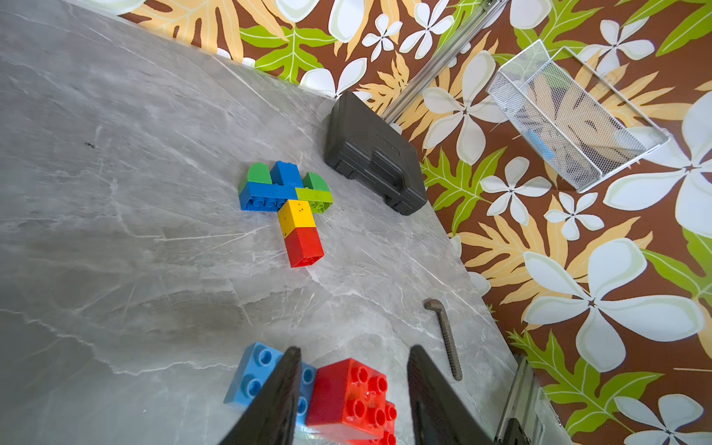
Seen from the camera, of the red top brick at pixel x=352, y=393 and the spot at pixel x=251, y=65 the further one is the spot at pixel x=251, y=65.
Seen from the camera, the light-blue brick at pixel x=254, y=370 lies at a depth of 6 in.
The camera depth at the metal bolt at pixel x=447, y=335 is 17 in.
The camera depth at the spot at pixel x=359, y=365 is 6 in.
Out of the spot at pixel x=193, y=324 and the spot at pixel x=237, y=101, the one further from the camera is the spot at pixel x=237, y=101.
